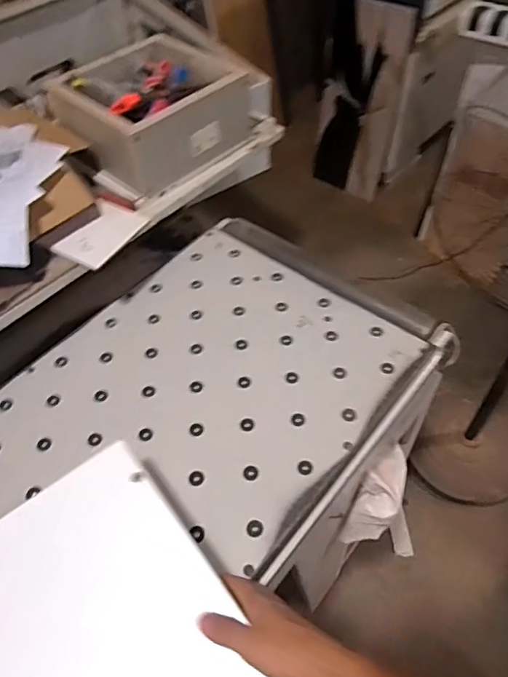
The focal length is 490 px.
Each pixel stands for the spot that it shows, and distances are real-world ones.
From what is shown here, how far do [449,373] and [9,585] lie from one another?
1505 mm

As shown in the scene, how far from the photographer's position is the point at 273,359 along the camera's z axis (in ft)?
2.463

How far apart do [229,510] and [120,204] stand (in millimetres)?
504

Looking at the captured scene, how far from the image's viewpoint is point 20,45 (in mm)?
1148

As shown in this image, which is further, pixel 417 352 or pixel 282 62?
pixel 282 62

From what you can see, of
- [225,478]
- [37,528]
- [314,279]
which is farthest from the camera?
[314,279]

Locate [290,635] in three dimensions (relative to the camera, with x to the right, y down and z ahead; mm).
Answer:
(31, 256, 426)

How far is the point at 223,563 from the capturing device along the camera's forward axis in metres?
0.578

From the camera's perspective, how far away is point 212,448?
0.672m

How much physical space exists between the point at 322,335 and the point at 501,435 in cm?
115.1

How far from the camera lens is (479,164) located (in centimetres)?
182.1

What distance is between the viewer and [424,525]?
1.532 metres

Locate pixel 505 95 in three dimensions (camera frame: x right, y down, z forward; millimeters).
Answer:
(847, -818, 1667)

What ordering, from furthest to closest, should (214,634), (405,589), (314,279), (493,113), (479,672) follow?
(493,113) > (405,589) > (479,672) > (314,279) > (214,634)

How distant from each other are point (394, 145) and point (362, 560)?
1.696m

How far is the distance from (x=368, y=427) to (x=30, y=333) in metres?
0.835

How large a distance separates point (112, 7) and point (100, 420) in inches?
42.89

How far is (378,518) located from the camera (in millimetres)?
816

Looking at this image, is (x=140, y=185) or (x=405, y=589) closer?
(x=140, y=185)

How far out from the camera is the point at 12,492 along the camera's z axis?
2.138 ft

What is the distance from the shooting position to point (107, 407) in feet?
2.380

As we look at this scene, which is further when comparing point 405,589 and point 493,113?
point 493,113

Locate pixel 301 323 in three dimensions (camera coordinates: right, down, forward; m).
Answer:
(0.076, -0.024, 0.788)
